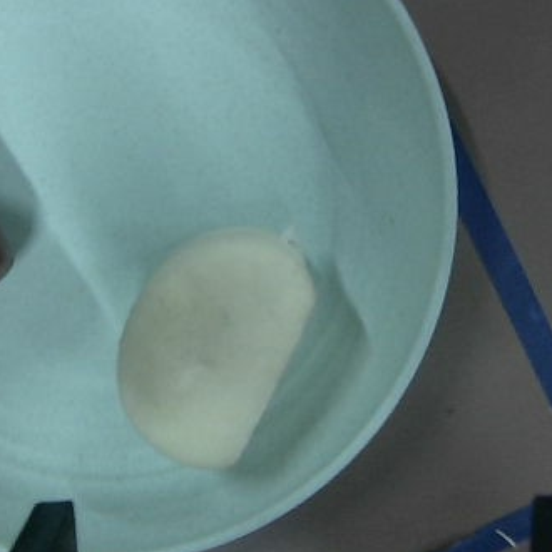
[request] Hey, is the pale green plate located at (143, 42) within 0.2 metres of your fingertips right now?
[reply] Yes.
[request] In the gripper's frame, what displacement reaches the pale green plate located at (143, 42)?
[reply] 0.038 metres left, 0.106 metres up, 0.059 metres forward.
